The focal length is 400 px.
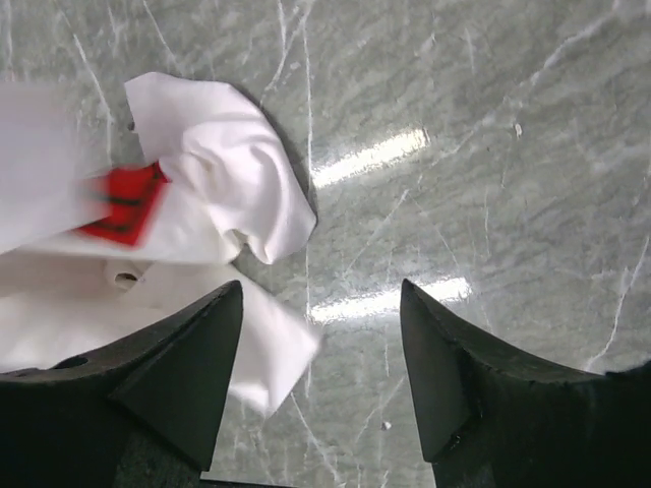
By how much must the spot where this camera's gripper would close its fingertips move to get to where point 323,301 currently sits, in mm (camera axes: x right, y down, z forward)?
(-3, 34, 205)

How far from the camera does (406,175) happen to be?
0.296m

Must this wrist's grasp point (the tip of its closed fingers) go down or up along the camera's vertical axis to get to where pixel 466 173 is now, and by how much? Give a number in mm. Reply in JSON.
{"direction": "up", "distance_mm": 66}

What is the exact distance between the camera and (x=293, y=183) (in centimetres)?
33.1

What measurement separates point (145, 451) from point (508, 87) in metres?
0.270

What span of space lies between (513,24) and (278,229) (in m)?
0.219

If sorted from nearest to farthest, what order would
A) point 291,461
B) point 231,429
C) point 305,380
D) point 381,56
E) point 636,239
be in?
point 636,239
point 381,56
point 305,380
point 291,461
point 231,429

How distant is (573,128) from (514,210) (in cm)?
6.0

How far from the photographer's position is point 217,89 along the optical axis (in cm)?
34.9

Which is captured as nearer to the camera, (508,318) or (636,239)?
(636,239)

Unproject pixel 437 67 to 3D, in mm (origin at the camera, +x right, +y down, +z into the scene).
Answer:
(71, -118, 270)

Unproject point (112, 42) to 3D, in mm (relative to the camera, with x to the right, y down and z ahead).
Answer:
(-225, -204, 403)

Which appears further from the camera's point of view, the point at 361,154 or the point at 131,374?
the point at 361,154

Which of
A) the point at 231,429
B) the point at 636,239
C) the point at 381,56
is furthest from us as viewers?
the point at 231,429

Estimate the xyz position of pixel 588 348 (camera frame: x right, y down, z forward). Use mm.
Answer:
(171, 71, 266)

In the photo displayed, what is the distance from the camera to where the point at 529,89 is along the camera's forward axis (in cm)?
24.9

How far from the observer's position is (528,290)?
27.5cm

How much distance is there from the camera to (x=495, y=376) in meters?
0.066

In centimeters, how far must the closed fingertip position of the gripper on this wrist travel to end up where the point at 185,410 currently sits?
6.6

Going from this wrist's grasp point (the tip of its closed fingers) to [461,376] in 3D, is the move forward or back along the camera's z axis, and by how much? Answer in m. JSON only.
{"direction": "back", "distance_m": 0.073}

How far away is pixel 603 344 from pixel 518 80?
0.592 ft

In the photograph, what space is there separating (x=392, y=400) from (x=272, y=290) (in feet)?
0.478

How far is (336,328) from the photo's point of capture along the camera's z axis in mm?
355

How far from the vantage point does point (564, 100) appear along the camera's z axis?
24.2 centimetres

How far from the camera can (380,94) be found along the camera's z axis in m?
0.292

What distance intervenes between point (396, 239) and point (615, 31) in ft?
0.602

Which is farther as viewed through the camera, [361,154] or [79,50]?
[79,50]
